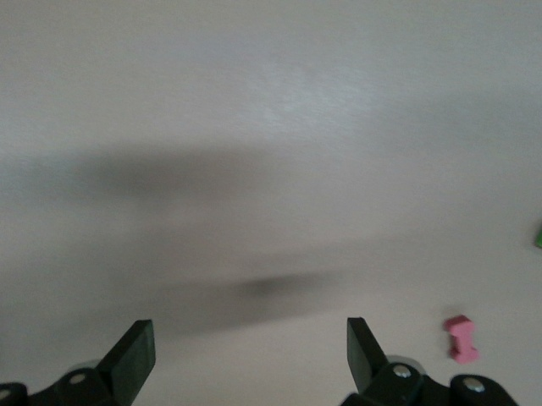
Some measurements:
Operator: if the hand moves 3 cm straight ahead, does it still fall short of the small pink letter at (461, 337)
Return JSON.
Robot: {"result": true}
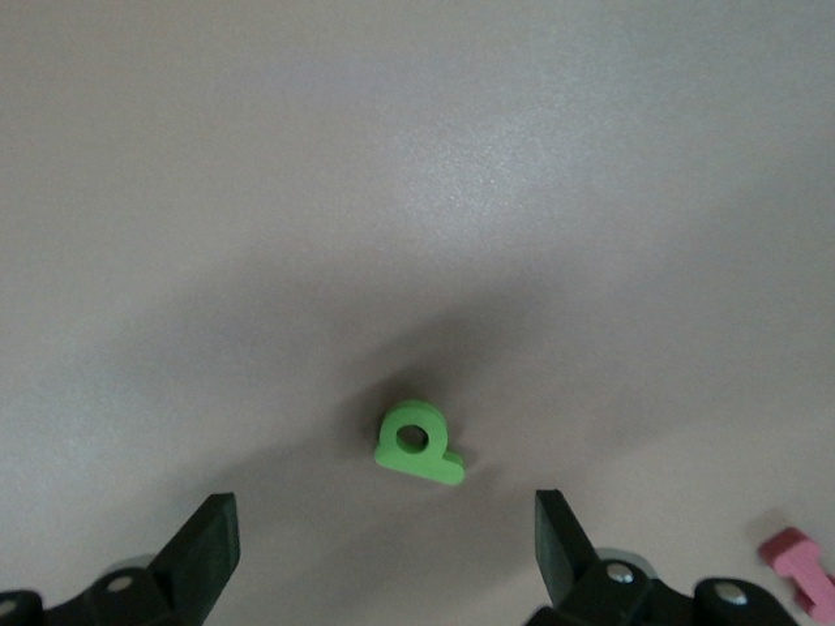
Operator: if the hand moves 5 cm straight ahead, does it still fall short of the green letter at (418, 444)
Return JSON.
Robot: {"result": false}
